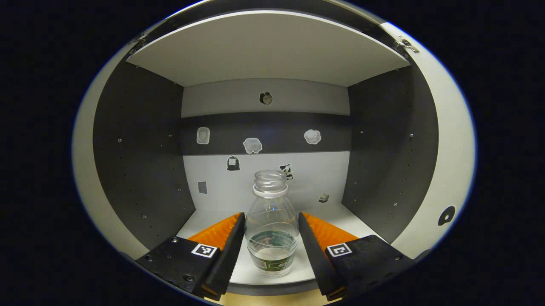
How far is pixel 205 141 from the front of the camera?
1.070ft

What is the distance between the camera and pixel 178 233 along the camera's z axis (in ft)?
0.731

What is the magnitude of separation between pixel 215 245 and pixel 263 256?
0.073 m

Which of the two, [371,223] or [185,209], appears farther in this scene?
[185,209]

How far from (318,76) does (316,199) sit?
39.5 centimetres

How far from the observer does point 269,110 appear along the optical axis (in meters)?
0.330

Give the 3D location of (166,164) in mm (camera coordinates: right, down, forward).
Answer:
(-246, 25, 248)

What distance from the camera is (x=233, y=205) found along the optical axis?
35.3 cm

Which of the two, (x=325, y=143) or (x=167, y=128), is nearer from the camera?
(x=167, y=128)

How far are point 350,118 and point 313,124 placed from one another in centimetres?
12.8

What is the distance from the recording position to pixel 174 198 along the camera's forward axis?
260 mm

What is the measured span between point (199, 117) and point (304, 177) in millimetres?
339

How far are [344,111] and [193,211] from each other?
0.572 metres

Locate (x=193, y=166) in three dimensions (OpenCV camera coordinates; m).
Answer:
(-0.217, 0.035, 0.332)

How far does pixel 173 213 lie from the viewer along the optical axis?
0.779ft

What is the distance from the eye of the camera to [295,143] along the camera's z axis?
1.120 ft

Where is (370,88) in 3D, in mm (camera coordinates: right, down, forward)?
(246, -191, 233)

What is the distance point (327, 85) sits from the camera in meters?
0.323

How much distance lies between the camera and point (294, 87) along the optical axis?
0.319 metres

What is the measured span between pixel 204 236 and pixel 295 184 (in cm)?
29.5

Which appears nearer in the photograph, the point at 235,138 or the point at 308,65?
the point at 308,65
